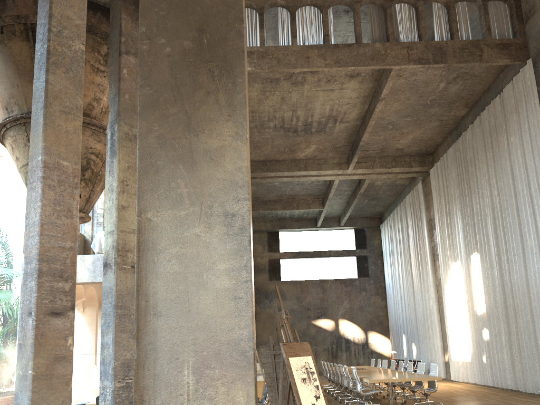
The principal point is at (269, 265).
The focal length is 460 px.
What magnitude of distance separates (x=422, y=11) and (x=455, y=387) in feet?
38.5

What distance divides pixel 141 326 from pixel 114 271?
1.45m

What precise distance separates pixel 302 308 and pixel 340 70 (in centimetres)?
1666

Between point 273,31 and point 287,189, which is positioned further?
point 287,189

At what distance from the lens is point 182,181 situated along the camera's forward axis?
4505mm

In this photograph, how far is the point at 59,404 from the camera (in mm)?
3537

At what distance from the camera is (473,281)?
51.6 ft

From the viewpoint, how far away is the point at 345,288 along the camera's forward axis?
28.2m

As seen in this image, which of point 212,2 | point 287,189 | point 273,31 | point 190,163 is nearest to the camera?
point 190,163

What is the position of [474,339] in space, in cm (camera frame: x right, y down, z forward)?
(703, 257, 1595)

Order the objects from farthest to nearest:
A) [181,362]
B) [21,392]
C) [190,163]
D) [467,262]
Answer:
[467,262]
[190,163]
[181,362]
[21,392]

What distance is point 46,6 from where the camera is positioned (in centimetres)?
405

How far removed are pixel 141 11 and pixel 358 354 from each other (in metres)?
24.8

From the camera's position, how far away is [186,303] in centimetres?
429

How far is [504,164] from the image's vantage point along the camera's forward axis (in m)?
13.5

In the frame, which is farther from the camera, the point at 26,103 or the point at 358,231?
the point at 358,231

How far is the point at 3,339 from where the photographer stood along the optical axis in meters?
44.5

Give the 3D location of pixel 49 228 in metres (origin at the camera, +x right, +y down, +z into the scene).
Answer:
(-1.75, -0.29, 3.69)

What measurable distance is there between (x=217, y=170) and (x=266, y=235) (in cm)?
2421

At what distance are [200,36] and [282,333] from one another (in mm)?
3154

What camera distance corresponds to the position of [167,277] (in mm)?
4336

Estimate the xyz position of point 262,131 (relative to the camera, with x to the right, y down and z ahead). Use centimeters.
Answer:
(-26, -490, 1693)
